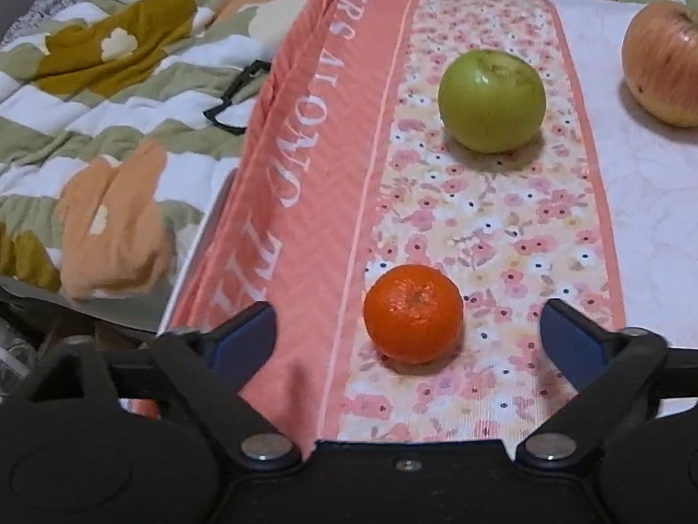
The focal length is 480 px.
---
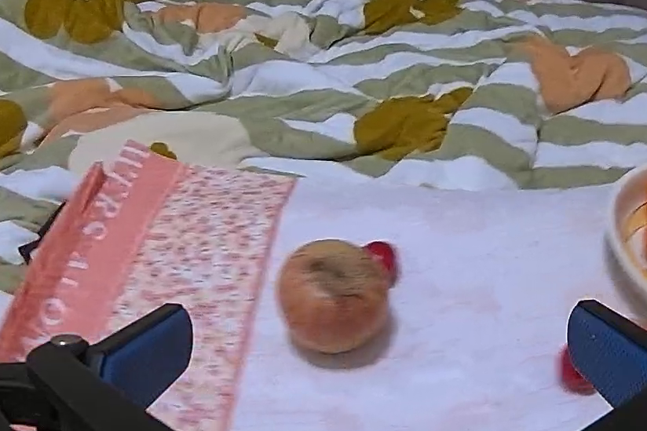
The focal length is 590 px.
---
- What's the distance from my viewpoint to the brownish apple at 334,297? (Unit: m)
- 0.337 m
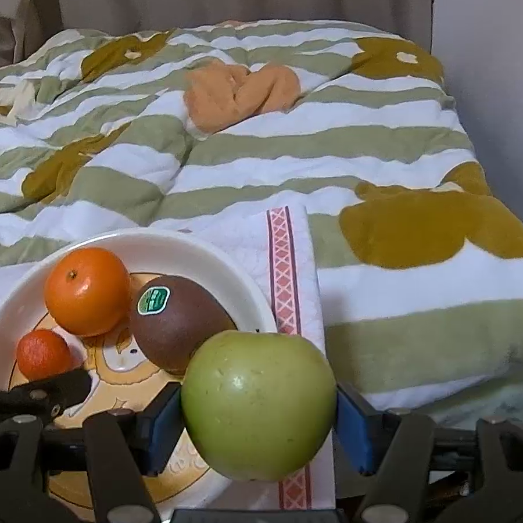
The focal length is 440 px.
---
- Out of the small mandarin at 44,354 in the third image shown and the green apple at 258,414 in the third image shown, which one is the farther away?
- The small mandarin
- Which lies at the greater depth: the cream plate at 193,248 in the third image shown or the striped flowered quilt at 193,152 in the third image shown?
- The striped flowered quilt
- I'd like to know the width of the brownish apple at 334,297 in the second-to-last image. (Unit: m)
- 0.069 m
